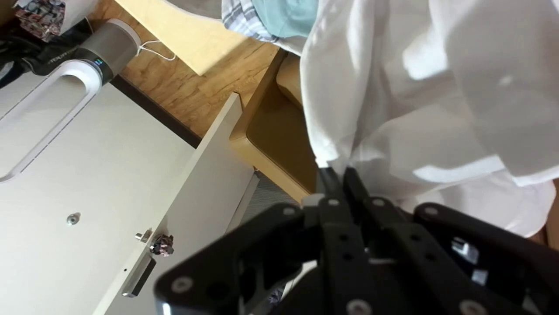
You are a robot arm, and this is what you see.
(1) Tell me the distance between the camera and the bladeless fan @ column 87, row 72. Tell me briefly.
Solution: Around 1.70 m.
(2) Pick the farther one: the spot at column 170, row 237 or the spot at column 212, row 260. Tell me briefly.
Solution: The spot at column 170, row 237, by depth.
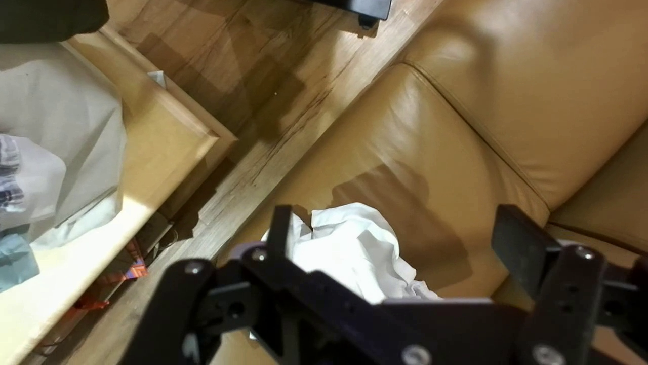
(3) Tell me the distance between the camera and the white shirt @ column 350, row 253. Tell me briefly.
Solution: Around 0.55 m.
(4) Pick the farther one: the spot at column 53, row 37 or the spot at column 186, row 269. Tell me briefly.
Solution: The spot at column 53, row 37, by depth.
